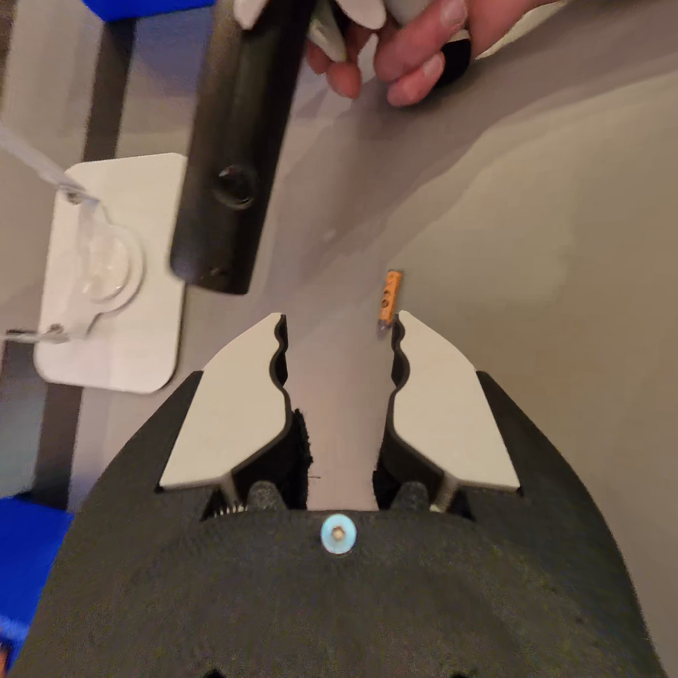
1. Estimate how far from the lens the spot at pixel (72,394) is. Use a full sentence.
The picture puts the spot at pixel (72,394) at a depth of 0.282 m.
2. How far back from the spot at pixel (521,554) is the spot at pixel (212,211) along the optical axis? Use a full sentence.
Relative to the camera, the spot at pixel (212,211) is deeper than the spot at pixel (521,554) by 0.094 m.
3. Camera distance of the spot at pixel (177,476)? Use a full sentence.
From the lens, the spot at pixel (177,476) is about 0.062 m away.
